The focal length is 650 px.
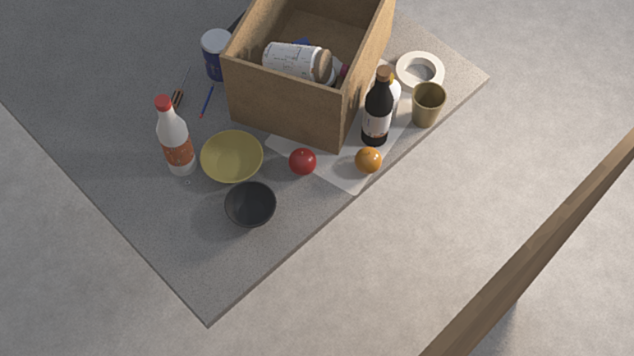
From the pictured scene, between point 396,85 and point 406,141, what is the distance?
136mm

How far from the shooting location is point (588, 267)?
223.2cm

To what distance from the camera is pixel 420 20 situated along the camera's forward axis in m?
2.80

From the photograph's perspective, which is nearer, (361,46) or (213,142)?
(361,46)

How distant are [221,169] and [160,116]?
0.21m

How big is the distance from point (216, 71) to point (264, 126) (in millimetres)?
180

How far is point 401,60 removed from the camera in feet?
5.06

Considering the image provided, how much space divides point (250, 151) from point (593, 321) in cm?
138.8

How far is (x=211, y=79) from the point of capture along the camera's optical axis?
153.2 centimetres

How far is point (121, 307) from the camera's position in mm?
2152

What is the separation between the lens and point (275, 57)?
131.9 cm

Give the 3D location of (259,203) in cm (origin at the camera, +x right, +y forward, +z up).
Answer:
(-12.0, 136.9, -5.4)

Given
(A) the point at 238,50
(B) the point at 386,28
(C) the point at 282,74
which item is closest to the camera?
(C) the point at 282,74

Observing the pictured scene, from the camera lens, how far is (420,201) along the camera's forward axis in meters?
2.36

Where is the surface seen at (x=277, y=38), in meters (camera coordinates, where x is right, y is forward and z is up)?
(-0.097, 1.586, 0.340)

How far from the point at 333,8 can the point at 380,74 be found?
16.21 inches

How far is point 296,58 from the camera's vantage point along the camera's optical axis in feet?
4.27

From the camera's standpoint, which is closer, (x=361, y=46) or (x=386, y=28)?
(x=361, y=46)

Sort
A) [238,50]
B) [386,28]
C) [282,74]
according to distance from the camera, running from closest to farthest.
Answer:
[282,74], [238,50], [386,28]

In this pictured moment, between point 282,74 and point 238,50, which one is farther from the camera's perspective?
point 238,50

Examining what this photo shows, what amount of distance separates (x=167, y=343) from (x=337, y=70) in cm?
110.9

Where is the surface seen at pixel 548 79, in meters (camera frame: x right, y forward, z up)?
(0.951, 2.646, 0.404)

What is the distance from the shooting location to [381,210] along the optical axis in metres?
2.34
